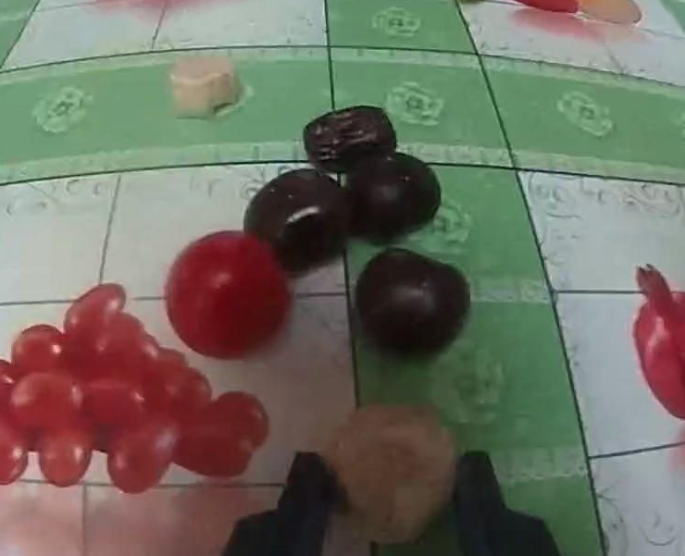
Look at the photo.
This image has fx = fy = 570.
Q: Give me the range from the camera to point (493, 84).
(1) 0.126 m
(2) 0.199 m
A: (2)
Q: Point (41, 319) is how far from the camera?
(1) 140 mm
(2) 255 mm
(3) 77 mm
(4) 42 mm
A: (1)
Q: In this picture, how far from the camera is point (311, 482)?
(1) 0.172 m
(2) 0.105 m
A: (2)
